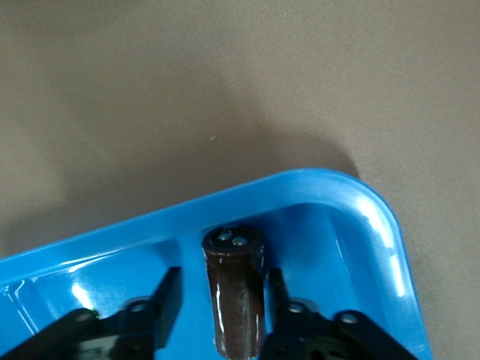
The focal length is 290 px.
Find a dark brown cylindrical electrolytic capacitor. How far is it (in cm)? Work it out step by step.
Pixel: (232, 249)
Edges: (210, 293), (262, 293)
Size in the image = 262 - 210 = 52 px
Physical size ≈ 2.4 cm
Distance = focal length × physical size / size in the image = 290 × 2.4 / 52 = 13.4 cm
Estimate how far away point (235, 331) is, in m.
0.14
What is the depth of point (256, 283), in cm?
13.4
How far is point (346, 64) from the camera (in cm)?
12.4
